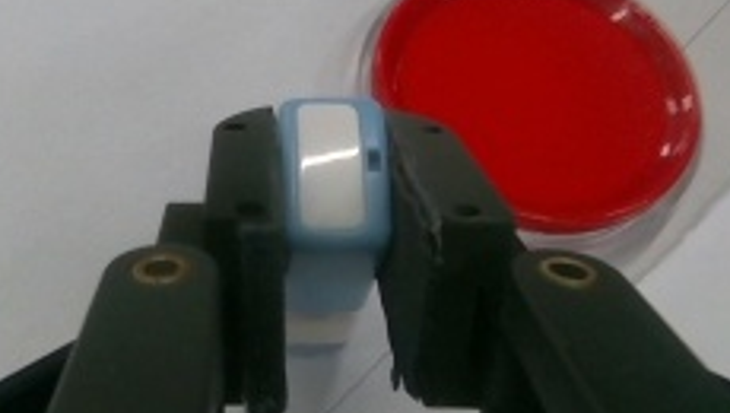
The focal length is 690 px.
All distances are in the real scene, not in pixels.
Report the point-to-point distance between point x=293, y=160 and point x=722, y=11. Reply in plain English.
15.8 centimetres or so.
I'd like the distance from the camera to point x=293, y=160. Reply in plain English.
About 10.3 centimetres from the camera.
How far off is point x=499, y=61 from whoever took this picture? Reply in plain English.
Its depth is about 16.8 centimetres.
